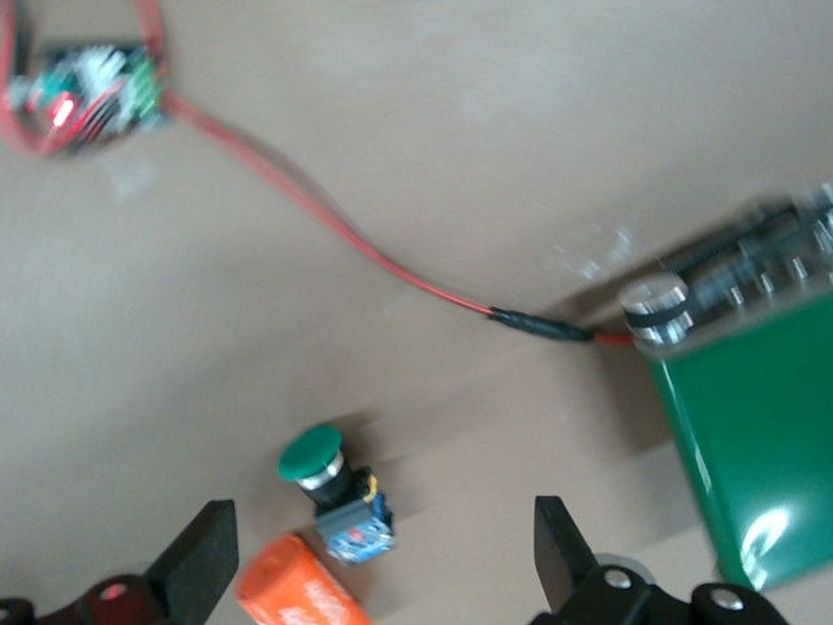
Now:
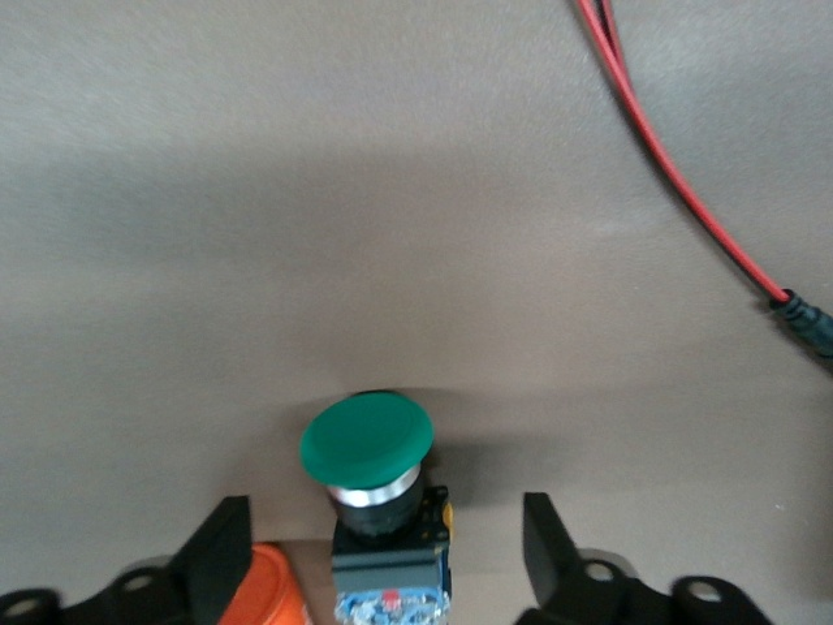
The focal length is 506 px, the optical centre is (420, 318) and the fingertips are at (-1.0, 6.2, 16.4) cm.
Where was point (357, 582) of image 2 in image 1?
[331, 529]
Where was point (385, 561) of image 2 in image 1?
[341, 513]
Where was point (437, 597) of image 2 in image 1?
[379, 525]
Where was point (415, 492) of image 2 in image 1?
[345, 472]
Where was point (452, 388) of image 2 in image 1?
[351, 413]
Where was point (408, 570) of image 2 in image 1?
[354, 514]
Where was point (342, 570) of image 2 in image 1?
[321, 525]
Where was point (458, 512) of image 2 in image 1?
[386, 479]
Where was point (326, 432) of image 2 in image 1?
[289, 456]
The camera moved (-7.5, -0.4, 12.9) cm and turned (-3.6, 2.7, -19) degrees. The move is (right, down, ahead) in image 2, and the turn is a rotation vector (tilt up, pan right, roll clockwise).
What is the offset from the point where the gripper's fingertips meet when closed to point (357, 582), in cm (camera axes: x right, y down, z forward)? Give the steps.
Match in image 1: (331, 529)
Lens distortion: small
With the camera's turn undone = (331, 529) rotated by (3.6, -2.7, 19) degrees = (250, 452)
Shift in y = 452 − 582 = -130 px
Pixels from centre = 452 − 318 = 134 px
Depth = (focal length × move down − pixels from centre × move ahead) ÷ shift = (506 × (-0.4) − 134 × 12.9) ÷ (-130) = (-202.4 − 1728.6) ÷ (-130) = -1931 ÷ (-130) = 14.9 cm
Right of the camera = (x − centre x) × depth ÷ focal length = (357 − 420) × 14.9 ÷ 506 = -1.9 cm
Down from the camera = (y − centre y) × depth ÷ focal length = (582 − 318) × 14.9 ÷ 506 = 7.8 cm
From the fingertips = (right, down, depth) − fingertips = (-1.9, 7.8, 14.9) − (-1.0, 6.2, 16.4) = (-0.9, 1.6, -1.5) cm
Between the fingers? maybe
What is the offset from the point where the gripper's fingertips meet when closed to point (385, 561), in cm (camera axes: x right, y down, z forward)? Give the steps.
Match in image 1: (341, 513)
Lens distortion: small
With the camera's turn undone = (341, 513) rotated by (3.6, -2.7, 19) degrees = (265, 440)
Shift in y = 440 − 561 = -121 px
Pixels from centre = 440 − 318 = 122 px
Depth = (focal length × move down − pixels from centre × move ahead) ÷ shift = (506 × (-0.4) − 122 × 12.9) ÷ (-121) = (-202.4 − 1573.8) ÷ (-121) = -1776.2 ÷ (-121) = 14.7 cm
Right of the camera = (x − centre x) × depth ÷ focal length = (385 − 420) × 14.7 ÷ 506 = -1.0 cm
Down from the camera = (y − centre y) × depth ÷ focal length = (561 − 318) × 14.7 ÷ 506 = 7.1 cm
From the fingertips = (right, down, depth) − fingertips = (-1.0, 7.1, 14.7) − (-1.0, 6.2, 16.4) = (0.0, 0.9, -1.7) cm
Between the fingers? yes
